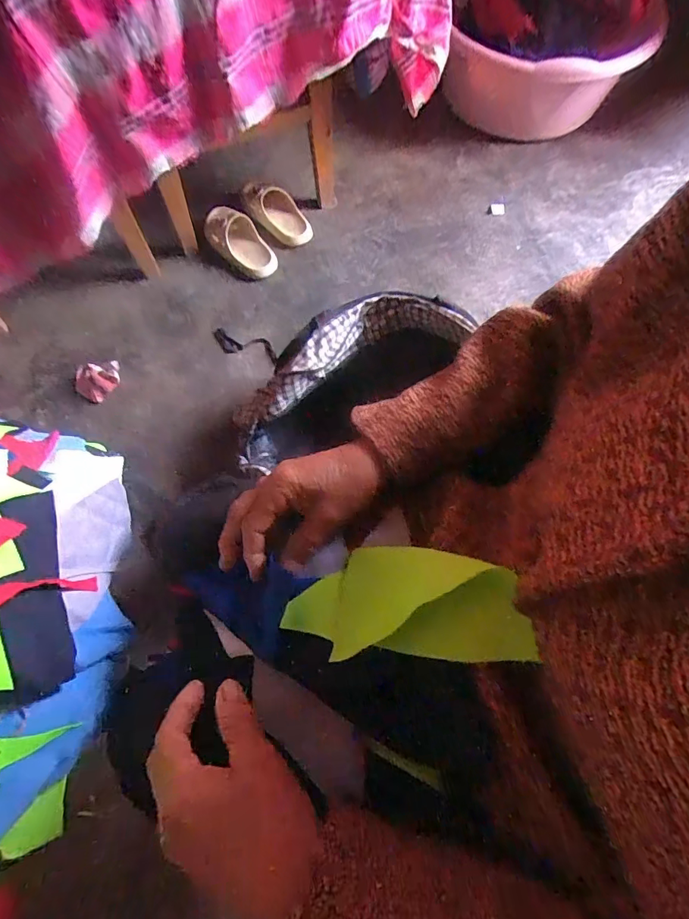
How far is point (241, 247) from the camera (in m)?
1.028
